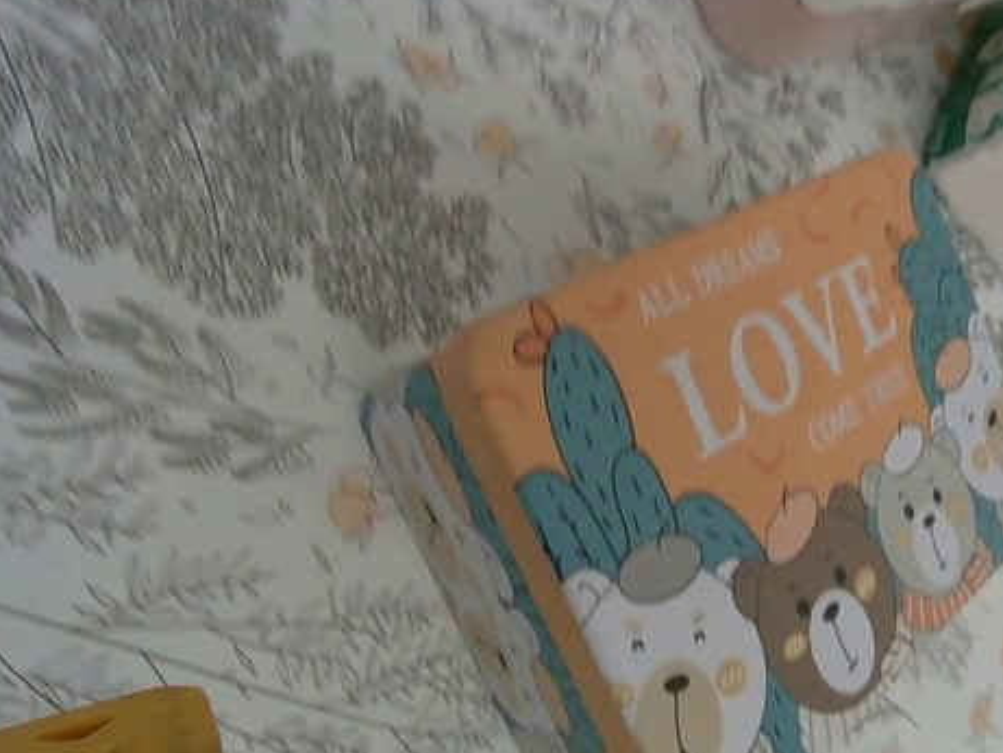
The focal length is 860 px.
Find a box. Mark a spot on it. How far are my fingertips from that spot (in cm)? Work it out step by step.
Where the fingertips would meet: at (628, 724), depth: about 9.3 cm
Box: at (729, 495), depth: about 20.1 cm
Forward = object depth - fingertip depth = 20.1 - 9.3 = 10.8 cm
Right of the fingertips: about 2.6 cm
Down from the fingertips: about -1.4 cm
Distance = sqrt(forward^2 + right^2 + down^2) = sqrt(10.8^2 + 2.6^2 + (-1.4)^2) = 11.2 cm
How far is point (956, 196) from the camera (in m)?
0.387
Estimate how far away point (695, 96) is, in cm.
31.5
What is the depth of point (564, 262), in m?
0.272
